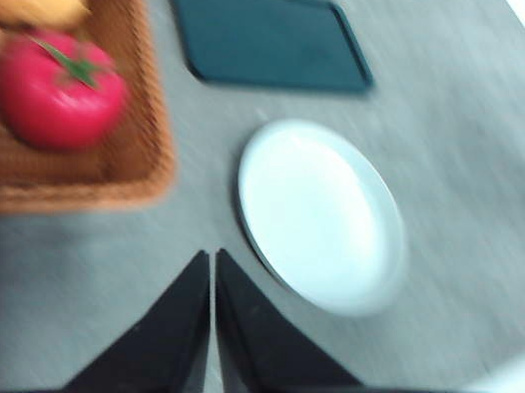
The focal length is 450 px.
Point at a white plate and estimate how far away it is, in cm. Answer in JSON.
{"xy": [323, 223], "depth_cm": 43.1}
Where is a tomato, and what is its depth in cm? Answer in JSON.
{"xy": [62, 94], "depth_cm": 28.1}
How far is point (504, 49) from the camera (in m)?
0.857
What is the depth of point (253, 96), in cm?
47.6
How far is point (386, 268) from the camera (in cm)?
43.2
